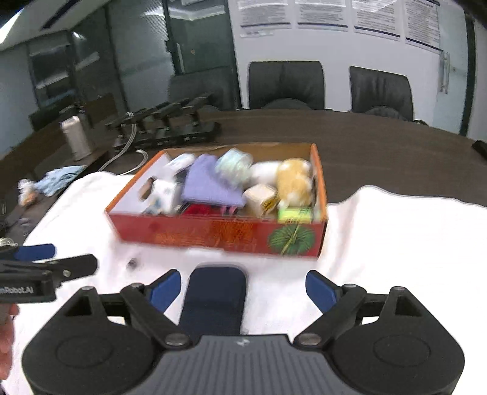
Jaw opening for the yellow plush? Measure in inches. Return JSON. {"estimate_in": 2.2}
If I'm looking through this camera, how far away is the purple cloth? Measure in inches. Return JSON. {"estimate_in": 13.8}
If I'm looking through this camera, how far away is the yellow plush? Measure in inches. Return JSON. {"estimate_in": 13.0}
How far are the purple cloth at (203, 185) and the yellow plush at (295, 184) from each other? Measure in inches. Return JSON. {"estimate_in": 5.6}
